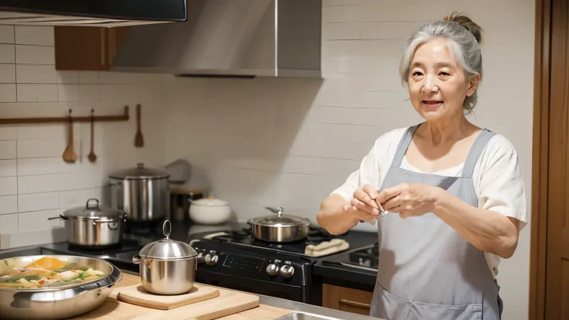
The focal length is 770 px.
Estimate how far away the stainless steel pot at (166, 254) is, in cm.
237.3
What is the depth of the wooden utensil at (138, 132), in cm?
461.3
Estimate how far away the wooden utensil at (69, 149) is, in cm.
421.9
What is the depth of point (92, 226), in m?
3.891
